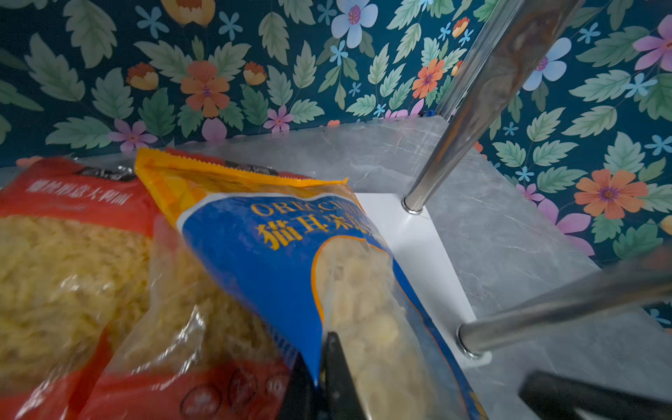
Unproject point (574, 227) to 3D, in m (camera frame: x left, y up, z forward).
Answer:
(-0.524, -0.029, 0.485)

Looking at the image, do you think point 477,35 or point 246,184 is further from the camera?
point 477,35

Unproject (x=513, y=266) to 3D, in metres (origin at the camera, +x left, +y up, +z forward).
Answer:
(-0.311, -0.082, 0.379)

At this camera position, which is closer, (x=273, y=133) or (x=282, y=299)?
(x=282, y=299)

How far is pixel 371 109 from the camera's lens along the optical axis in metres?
0.56

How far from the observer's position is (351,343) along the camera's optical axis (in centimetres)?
10.6

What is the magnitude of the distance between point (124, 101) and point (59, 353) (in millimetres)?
333

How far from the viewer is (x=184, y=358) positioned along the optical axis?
0.449ft

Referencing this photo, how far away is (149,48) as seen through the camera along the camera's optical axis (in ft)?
1.02

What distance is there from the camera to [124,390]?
12.5 centimetres

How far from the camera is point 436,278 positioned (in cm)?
26.2

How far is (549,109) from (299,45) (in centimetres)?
51.5

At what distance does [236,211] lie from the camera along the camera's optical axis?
104mm

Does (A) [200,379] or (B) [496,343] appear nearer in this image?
(A) [200,379]

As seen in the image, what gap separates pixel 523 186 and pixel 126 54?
30.83 inches

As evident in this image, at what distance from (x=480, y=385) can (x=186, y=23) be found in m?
0.56

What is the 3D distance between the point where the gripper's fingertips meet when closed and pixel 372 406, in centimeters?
3.6

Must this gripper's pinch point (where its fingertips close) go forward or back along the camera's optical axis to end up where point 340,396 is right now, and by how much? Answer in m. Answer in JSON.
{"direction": "back", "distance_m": 0.032}

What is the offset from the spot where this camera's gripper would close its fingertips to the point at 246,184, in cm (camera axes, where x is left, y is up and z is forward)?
(4.1, 6.5, 3.5)

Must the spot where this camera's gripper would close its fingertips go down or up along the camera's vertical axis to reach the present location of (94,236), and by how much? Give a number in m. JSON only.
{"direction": "up", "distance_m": 0.034}

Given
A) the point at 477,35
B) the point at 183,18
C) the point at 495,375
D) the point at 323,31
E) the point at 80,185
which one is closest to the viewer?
the point at 80,185

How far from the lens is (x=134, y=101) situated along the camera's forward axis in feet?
1.14

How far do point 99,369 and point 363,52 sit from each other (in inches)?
20.71

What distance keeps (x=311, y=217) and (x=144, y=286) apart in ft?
0.50

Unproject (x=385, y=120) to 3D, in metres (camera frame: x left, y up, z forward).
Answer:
(-0.156, 0.212, 0.576)

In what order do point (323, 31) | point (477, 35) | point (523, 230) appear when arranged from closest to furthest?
point (323, 31) → point (523, 230) → point (477, 35)

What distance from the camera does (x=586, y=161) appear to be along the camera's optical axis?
447 millimetres
